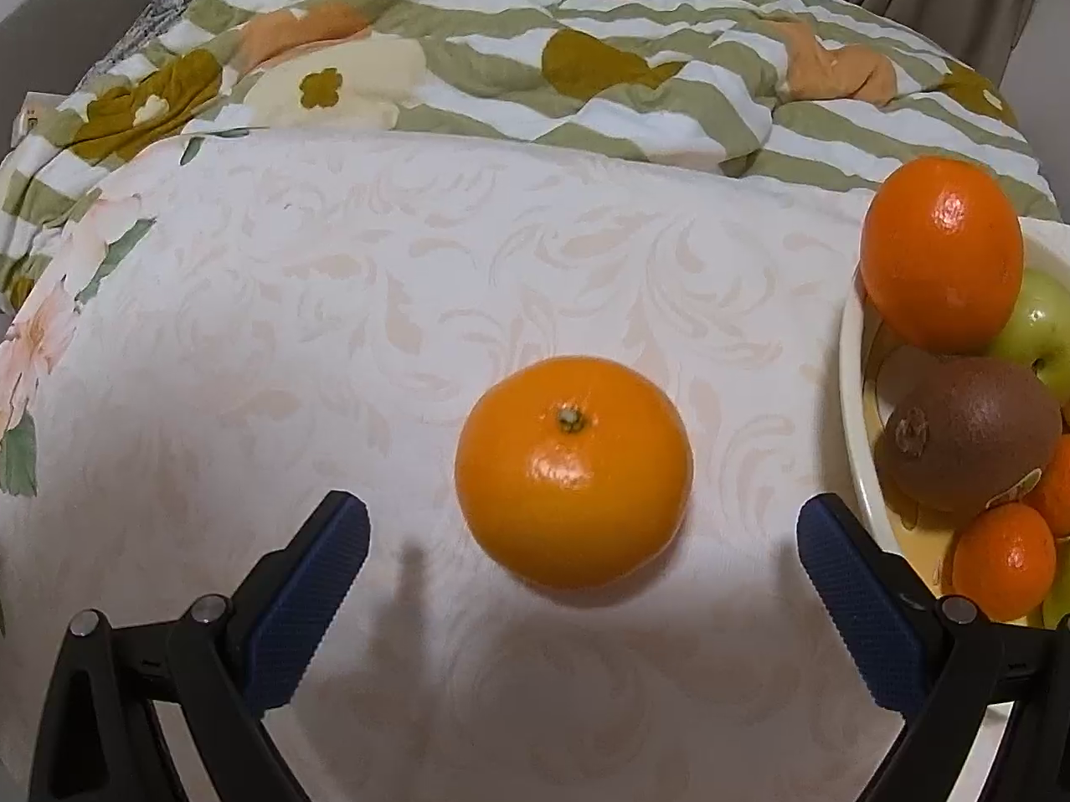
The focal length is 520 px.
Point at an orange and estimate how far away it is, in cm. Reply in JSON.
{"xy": [576, 464], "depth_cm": 10.4}
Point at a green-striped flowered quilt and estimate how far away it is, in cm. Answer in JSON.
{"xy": [567, 37], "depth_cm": 54.6}
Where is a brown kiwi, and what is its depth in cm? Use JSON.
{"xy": [976, 430], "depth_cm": 10.2}
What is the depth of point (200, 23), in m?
0.645
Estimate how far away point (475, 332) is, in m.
0.175
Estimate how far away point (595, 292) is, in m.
0.184
